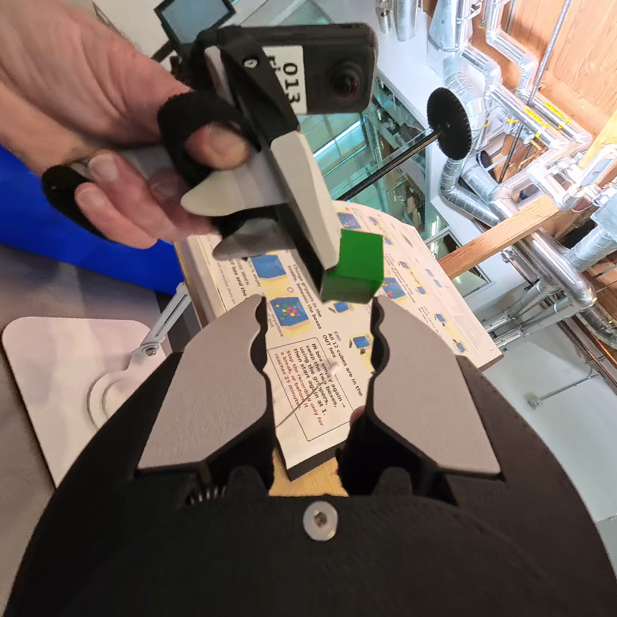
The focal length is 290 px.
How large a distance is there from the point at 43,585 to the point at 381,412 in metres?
0.066

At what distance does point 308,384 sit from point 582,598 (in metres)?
0.214

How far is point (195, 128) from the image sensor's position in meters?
0.122

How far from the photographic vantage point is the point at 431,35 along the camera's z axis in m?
2.894

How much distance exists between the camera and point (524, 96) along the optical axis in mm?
2569

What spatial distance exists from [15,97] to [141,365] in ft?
0.952

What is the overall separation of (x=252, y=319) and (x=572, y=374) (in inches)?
193.09

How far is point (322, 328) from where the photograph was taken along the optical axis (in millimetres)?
289

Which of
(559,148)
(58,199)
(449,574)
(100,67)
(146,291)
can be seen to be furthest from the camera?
(559,148)

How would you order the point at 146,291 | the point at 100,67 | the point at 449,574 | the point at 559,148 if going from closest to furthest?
the point at 449,574
the point at 100,67
the point at 146,291
the point at 559,148

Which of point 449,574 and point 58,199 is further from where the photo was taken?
point 58,199

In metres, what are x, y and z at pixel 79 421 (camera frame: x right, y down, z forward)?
(-0.209, 0.105, 0.275)

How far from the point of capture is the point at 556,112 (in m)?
2.389

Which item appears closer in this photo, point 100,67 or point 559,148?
point 100,67

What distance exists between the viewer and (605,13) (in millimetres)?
2082

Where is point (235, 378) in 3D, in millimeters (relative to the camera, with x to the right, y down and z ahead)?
(-20, 20, 82)

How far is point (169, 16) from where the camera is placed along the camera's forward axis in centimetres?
143.1

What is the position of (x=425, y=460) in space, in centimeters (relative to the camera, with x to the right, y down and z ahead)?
(2.5, 3.3, 6.1)

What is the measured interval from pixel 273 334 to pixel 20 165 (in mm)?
406

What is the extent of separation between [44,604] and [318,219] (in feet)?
0.389

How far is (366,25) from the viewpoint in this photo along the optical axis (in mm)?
181

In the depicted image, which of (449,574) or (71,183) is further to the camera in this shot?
(71,183)

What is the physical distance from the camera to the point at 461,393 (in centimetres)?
7.6
